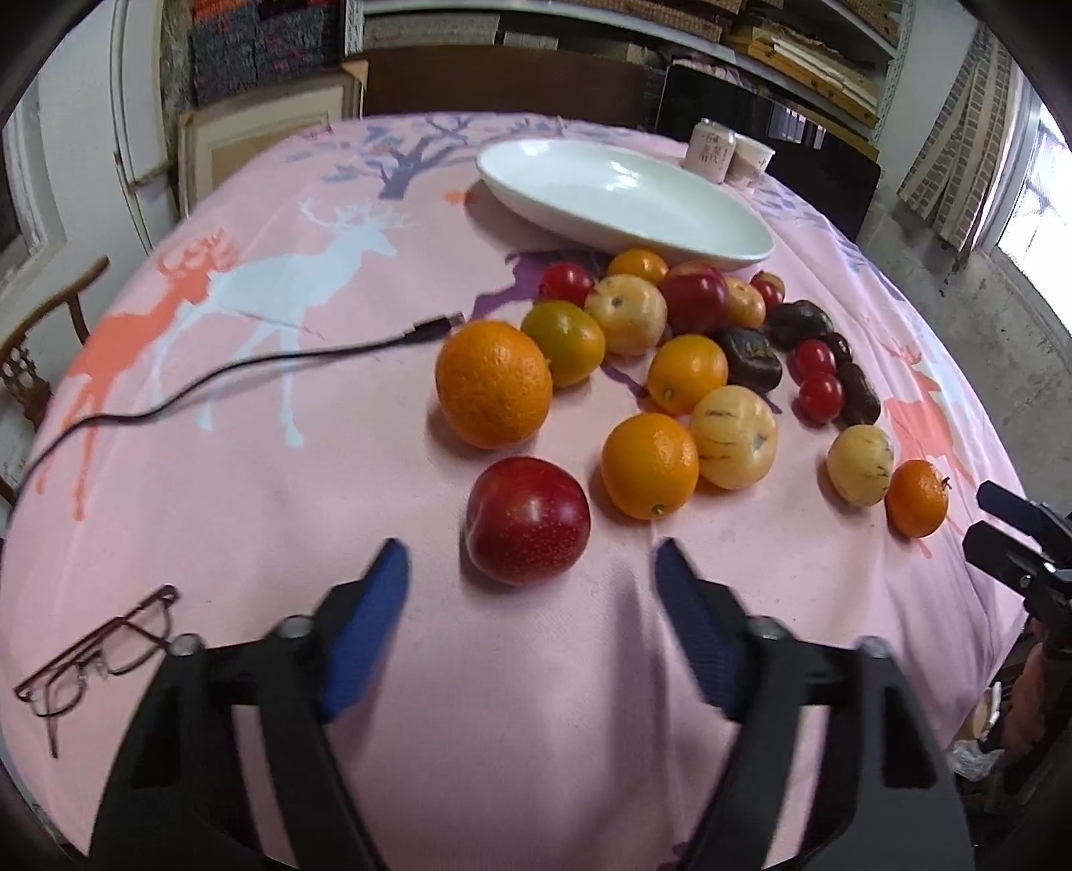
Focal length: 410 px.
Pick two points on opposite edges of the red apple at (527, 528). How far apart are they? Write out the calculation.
Real size ≈ 3.8 cm
Opposite edges: (527, 457), (527, 585)
Apparent size = 585 - 457 = 128 px
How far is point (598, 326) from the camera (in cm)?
17.4
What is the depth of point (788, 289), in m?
0.298
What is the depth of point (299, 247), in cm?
22.7
